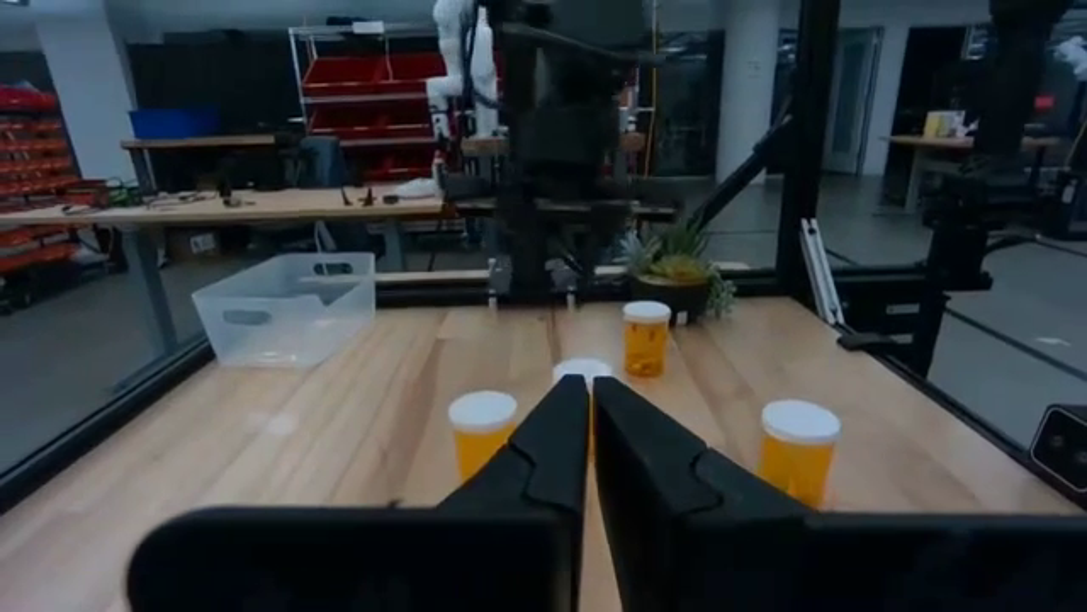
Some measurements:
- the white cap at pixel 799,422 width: 5 cm
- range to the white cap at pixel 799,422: 34 cm
